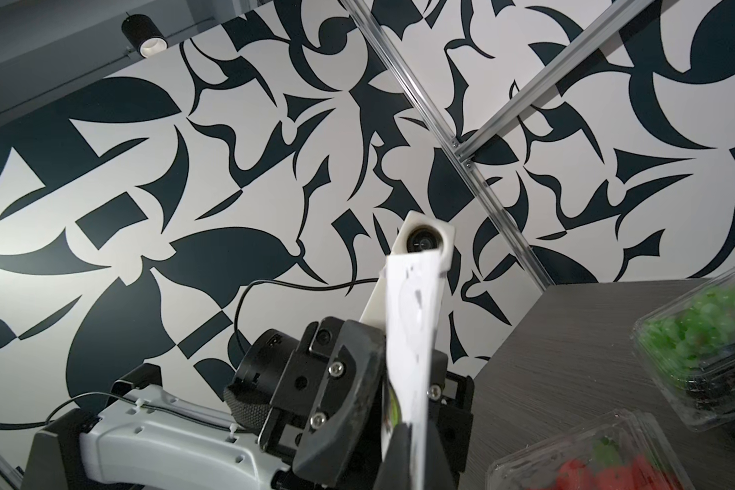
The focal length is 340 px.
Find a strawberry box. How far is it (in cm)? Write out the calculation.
Pixel: (600, 483)
Opposite edges: (488, 476), (686, 476)
Apparent size = 686 − 488 = 198 px
Actual size ≈ 20.4 cm
Distance from the camera = focal length × actual size / apparent size = 340 × 20.4 / 198 = 35.0 cm
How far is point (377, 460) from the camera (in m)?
0.14
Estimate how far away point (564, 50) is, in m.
0.51
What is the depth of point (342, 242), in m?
0.76
